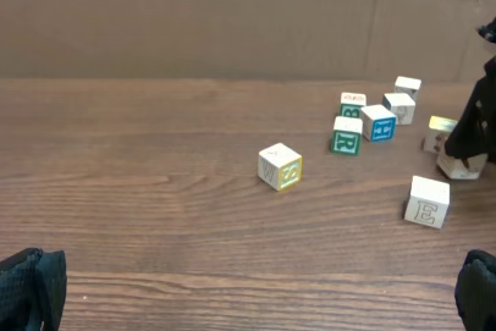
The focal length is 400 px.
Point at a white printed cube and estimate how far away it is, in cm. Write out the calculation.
Pixel: (430, 192)
Edges: (423, 224), (433, 181)
Span in the image = √((433 - 423)² + (224 - 181)²) = 44 px
True span ≈ 3.8 cm
Distance = focal length × true span / span in the image = 400 × 3.8 / 44 = 34.5 cm
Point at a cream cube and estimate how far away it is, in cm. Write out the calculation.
Pixel: (397, 101)
Edges: (398, 93), (398, 123)
Span in the image = 123 - 93 = 30 px
True span ≈ 3.8 cm
Distance = focal length × true span / span in the image = 400 × 3.8 / 30 = 50.7 cm
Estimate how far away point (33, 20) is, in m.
0.638
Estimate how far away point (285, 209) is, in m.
0.363
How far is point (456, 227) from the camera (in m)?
0.341
